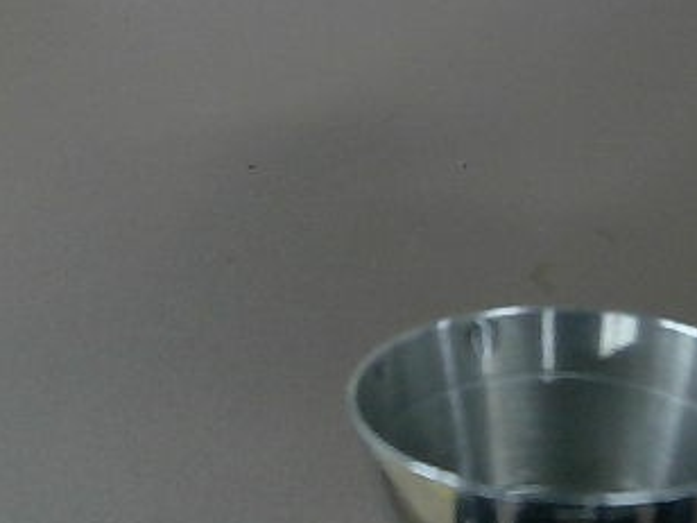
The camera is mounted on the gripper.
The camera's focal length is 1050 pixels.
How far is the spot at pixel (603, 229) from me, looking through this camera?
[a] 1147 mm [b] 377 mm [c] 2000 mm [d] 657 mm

[b]

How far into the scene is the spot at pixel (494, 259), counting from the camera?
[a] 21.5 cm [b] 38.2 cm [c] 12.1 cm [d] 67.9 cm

[b]

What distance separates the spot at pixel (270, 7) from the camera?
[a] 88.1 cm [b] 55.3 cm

[b]

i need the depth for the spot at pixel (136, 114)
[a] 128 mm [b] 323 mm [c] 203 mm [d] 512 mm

[d]

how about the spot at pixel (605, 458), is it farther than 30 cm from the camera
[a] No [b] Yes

[a]

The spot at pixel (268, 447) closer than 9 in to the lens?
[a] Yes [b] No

[b]

